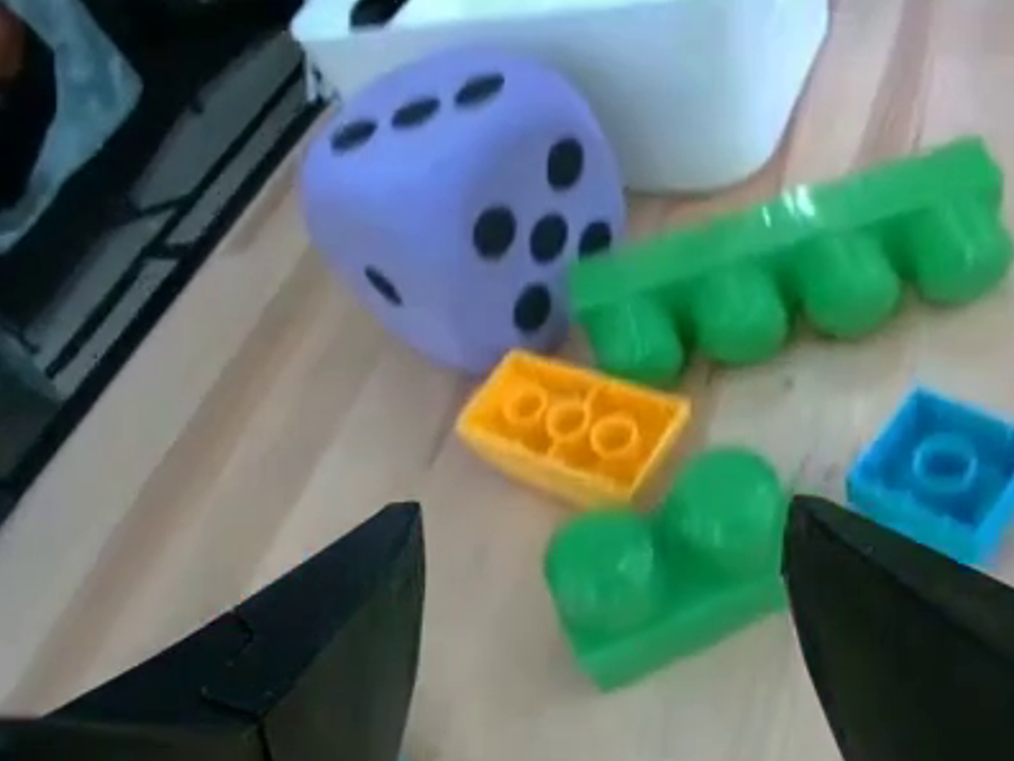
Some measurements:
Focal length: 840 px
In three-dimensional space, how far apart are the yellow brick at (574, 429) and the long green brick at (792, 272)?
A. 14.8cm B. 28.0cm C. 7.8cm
C
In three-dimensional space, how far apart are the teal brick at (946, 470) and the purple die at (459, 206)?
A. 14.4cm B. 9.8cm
A
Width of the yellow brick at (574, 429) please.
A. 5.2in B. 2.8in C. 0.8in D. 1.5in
D
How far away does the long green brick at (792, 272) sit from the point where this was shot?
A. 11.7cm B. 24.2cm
B
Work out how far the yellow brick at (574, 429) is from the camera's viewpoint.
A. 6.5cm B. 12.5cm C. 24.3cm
C
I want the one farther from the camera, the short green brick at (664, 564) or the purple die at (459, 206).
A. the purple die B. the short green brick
A
